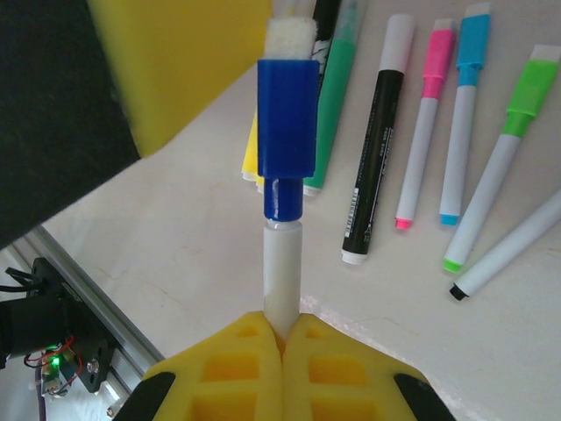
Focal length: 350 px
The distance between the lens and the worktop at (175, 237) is 0.311 m.
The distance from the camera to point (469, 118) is 0.176 m.
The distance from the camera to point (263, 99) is 0.069 m.
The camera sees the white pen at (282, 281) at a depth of 0.082 m.
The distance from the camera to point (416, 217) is 0.195 m.
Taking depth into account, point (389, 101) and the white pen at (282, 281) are 0.150 m apart.
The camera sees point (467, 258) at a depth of 0.179 m.
